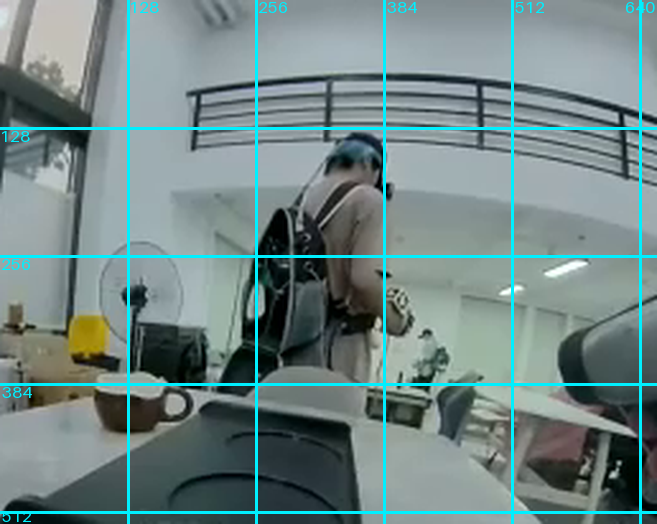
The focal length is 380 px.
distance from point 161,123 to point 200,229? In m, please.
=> about 1.40 m
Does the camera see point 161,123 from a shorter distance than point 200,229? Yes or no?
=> yes
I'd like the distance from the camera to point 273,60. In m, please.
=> about 4.48 m
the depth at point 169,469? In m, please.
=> about 0.16 m
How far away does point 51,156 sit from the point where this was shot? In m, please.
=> about 2.83 m
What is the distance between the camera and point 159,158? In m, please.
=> about 3.88 m
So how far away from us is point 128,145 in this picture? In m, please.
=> about 3.38 m
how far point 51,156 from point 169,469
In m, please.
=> about 3.59 m
